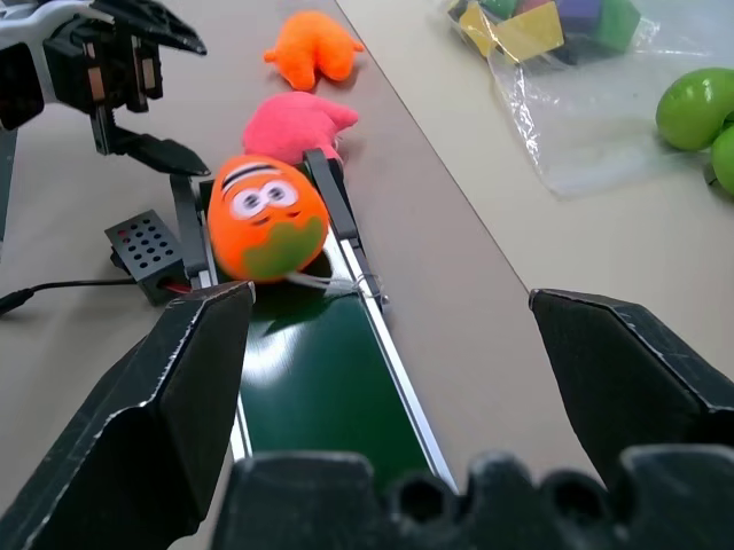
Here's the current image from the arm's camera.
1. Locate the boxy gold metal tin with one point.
no boxy gold metal tin in this image
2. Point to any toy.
(266, 214)
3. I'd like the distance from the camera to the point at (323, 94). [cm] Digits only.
48.6
